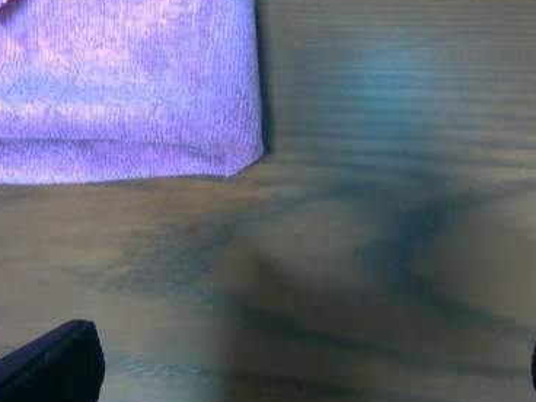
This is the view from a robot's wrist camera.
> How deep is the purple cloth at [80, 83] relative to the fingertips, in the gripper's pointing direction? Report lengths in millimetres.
122 millimetres more.
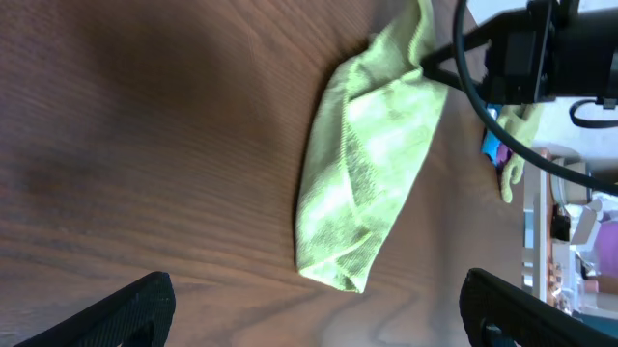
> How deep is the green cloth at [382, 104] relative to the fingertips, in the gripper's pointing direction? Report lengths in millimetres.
228 millimetres more.
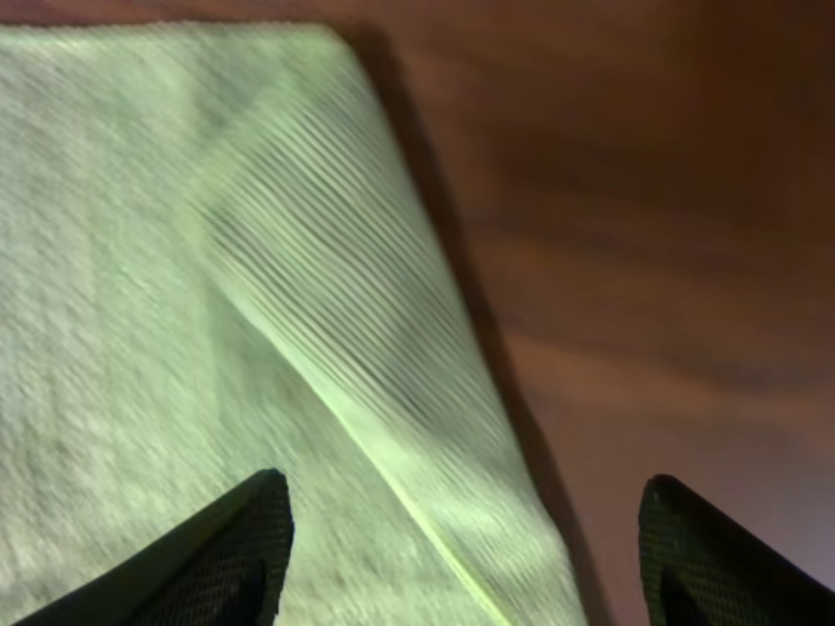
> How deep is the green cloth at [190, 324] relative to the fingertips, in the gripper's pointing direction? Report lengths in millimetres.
64 millimetres more.
